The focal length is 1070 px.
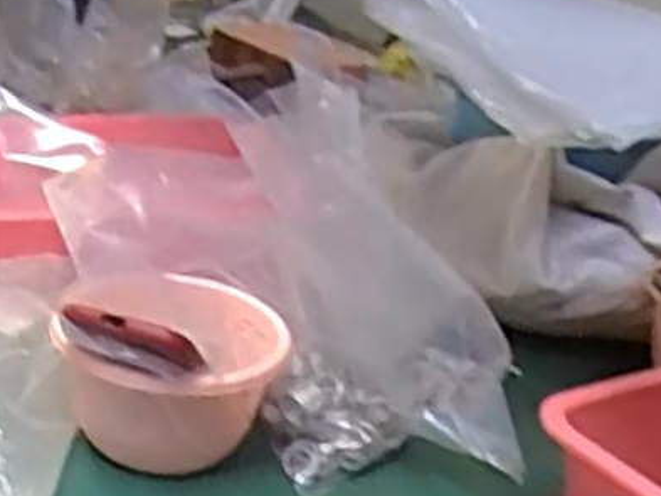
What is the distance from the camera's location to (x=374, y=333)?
2.783ft

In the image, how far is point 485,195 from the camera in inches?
36.15

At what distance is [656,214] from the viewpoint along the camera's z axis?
0.945 meters

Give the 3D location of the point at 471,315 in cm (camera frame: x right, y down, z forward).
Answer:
(9.2, 4.7, 75.4)

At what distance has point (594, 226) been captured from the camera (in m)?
0.928

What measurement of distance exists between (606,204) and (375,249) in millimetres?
213

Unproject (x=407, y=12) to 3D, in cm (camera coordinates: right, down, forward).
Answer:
(6.2, -20.5, 98.0)

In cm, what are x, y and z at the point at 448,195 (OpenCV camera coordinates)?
(9.3, -4.2, 92.4)

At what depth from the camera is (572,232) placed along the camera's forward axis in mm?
921

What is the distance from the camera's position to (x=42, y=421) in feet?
2.212

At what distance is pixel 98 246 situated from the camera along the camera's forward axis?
76.0 cm

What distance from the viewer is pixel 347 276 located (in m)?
0.839

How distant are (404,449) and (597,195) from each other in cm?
30.2

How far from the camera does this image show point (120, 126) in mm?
1058

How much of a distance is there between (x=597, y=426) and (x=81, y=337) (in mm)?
327
